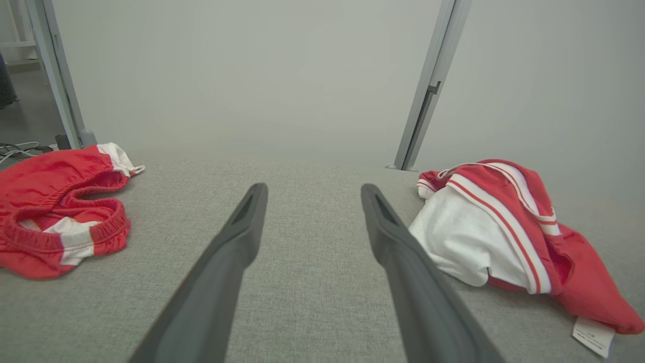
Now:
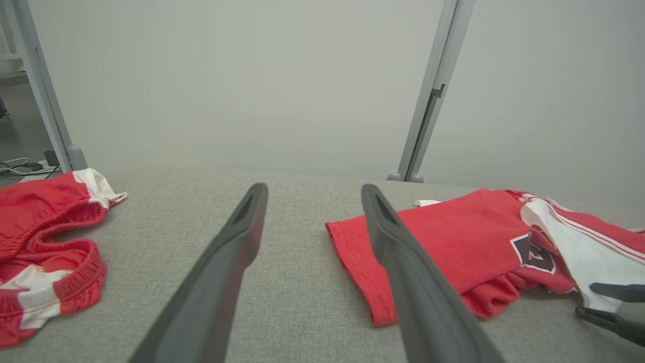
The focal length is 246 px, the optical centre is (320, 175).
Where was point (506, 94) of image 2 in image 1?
[498, 92]
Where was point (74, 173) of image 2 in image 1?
[98, 146]
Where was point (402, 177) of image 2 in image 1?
[398, 170]
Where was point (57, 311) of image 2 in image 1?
[91, 252]
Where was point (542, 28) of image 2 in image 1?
[534, 31]
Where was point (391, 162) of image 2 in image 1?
[388, 153]
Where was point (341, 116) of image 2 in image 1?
[341, 109]
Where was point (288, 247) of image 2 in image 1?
[288, 214]
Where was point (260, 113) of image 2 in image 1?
[265, 104]
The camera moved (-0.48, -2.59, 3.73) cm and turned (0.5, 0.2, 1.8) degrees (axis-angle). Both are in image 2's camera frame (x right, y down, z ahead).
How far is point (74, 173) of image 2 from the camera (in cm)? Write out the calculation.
In image 1: (98, 146)
Lens distortion: too large to triangulate
Depth ≈ 29.8 cm
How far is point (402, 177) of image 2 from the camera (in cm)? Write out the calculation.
In image 1: (398, 170)
Lens distortion: small
Without the rotation = (398, 170) rotated by (-0.5, -0.2, -1.8) degrees = (397, 170)
Shift in y = 170 - 177 = -7 px, too small to triangulate
Depth ≈ 74.5 cm
